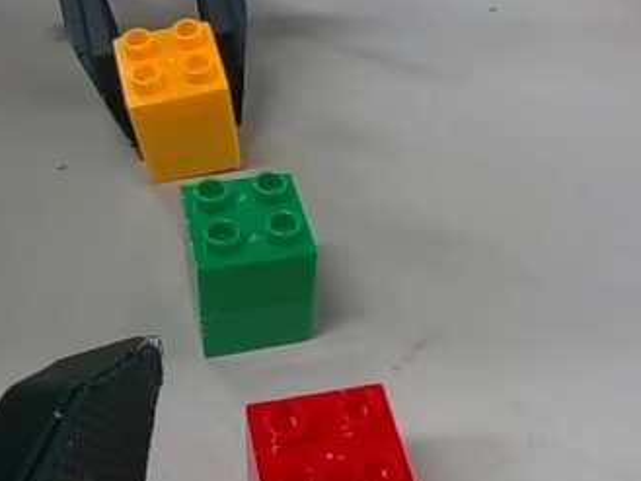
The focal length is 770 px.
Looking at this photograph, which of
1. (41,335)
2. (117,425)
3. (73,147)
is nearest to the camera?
(117,425)

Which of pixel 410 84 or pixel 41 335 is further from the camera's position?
pixel 410 84

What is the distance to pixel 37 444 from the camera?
2.71 inches

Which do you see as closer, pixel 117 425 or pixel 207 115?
pixel 117 425

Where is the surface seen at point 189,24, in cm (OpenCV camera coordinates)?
(-4.1, -6.9, 25.1)

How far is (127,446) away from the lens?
8.9 centimetres

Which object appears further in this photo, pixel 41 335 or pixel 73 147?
pixel 73 147

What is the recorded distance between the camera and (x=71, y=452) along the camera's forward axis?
72 mm

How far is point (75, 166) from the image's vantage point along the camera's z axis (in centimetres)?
25.9

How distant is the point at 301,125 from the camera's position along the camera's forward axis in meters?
0.282

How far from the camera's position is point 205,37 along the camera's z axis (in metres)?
0.251

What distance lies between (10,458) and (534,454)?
0.161 metres

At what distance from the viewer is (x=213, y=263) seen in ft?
0.635

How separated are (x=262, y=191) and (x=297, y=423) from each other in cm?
6.8

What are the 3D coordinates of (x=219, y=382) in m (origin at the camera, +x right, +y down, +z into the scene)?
(-0.027, 0.039, 0.210)

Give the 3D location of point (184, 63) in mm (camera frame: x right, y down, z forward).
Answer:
(-41, -54, 241)

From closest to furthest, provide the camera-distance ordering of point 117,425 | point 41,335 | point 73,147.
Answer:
point 117,425, point 41,335, point 73,147

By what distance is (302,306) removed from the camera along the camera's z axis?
211mm

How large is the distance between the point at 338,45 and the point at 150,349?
0.237m

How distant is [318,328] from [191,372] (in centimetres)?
3.9

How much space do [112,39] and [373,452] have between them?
0.174 meters

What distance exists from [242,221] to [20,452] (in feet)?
0.455

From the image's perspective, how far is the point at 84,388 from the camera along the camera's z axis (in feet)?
0.257
